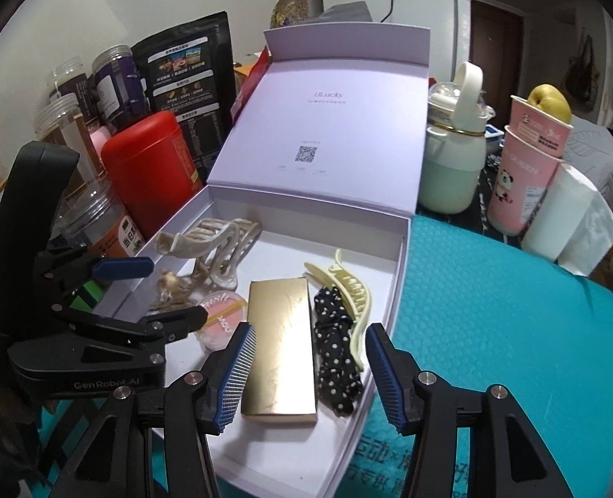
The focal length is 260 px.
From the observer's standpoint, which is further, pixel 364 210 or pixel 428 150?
pixel 428 150

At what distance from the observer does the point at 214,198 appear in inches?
11.07

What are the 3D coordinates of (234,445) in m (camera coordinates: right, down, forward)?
(-0.052, 0.138, 0.135)

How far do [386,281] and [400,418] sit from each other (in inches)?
6.62

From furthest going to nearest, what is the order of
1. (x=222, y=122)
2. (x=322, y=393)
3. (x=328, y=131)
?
(x=222, y=122)
(x=328, y=131)
(x=322, y=393)

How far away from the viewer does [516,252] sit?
0.734ft

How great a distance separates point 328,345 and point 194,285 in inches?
4.82

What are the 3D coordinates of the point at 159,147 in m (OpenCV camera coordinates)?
(-0.152, -0.106, 0.218)

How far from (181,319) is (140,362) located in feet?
0.175

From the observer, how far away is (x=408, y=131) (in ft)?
0.719

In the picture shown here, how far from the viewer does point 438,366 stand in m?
0.165

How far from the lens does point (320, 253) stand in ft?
0.838

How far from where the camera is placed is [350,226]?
23.4 cm

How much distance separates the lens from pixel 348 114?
0.242 metres

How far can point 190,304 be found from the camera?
202mm

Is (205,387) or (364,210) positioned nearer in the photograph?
(205,387)

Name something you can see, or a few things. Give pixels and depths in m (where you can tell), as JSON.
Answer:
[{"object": "red tin", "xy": [150, 168], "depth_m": 0.220}, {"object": "teal mat", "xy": [503, 329], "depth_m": 0.172}, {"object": "small animal charm", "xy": [170, 292], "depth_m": 0.192}, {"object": "open lilac box", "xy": [399, 267]}, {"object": "round pink case", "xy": [218, 313], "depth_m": 0.201}, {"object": "white roll", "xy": [565, 213]}]

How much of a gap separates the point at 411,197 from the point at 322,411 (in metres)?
0.185
